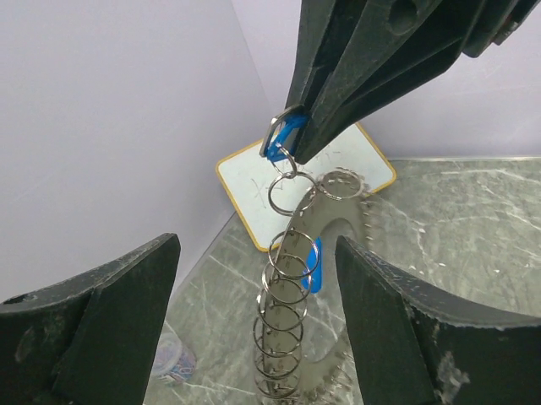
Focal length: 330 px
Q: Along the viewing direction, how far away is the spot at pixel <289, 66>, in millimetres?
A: 745 mm
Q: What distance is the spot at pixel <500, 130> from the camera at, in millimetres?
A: 623 mm
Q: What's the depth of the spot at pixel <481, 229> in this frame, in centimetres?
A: 50.3 cm
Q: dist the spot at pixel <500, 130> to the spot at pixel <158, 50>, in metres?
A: 0.653 m
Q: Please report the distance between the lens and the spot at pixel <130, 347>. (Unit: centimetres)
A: 10.1 cm
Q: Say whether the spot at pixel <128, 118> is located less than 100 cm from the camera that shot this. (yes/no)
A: yes
